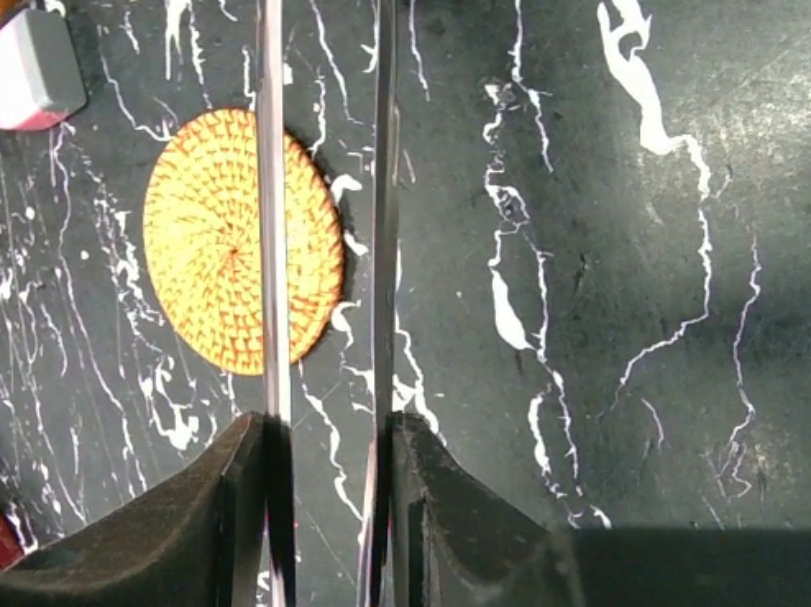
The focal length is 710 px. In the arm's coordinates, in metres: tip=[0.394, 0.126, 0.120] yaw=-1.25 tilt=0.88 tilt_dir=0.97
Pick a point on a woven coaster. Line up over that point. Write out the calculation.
Woven coaster: pixel (202, 241)
Spot straight below the gripper: (527, 341)
Error right in the image ≈ -0.142 m
Error up in the image ≈ 0.027 m
Image right, in the arm's axes = (cos(yaw), sin(yaw)) = (cos(-1.25), sin(-1.25)) = (0.315, -0.949)
Image up, in the arm's axes = (-sin(yaw), cos(yaw)) = (0.949, 0.315)
Move = error right × image right + error up × image up = -0.142 × (0.315, -0.949) + 0.027 × (0.949, 0.315) = (-0.019, 0.143) m
New position = tip + move = (0.394, 0.126) + (-0.019, 0.143) = (0.375, 0.269) m
Length of the move = √((-0.019)² + 0.143²) = 0.144 m
Lined up before the move (within 0.02 m)? 0.144 ≥ 0.02, so no
